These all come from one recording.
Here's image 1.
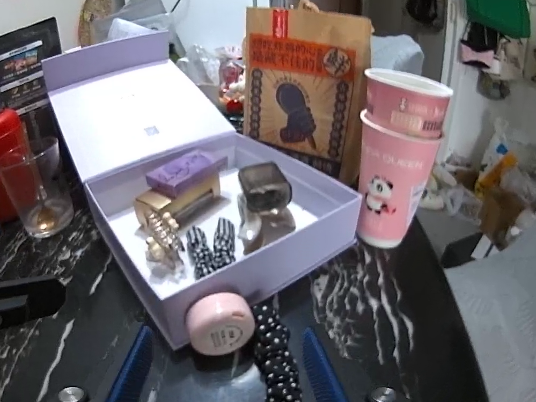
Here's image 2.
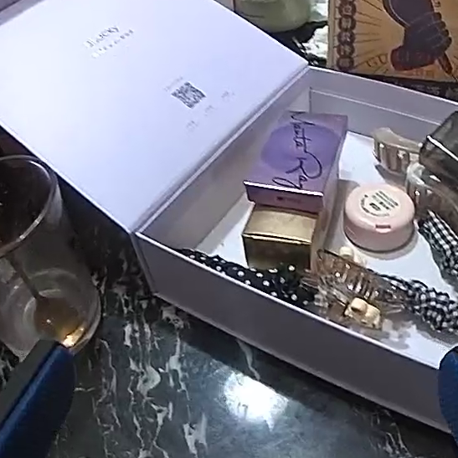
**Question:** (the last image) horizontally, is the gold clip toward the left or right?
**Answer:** Right

